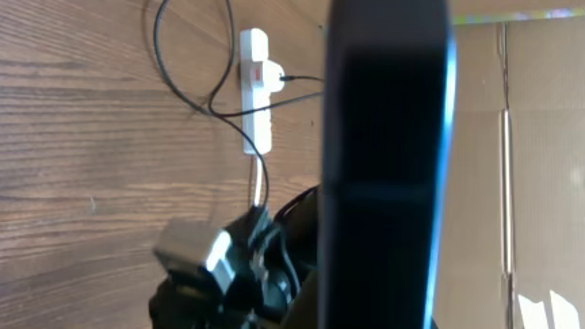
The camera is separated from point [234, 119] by 0.713 m.
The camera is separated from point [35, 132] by 0.407 m.
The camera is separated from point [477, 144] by 1.018 m.
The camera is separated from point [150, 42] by 0.536 m.
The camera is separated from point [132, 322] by 0.516 m.
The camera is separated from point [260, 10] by 0.791 m.
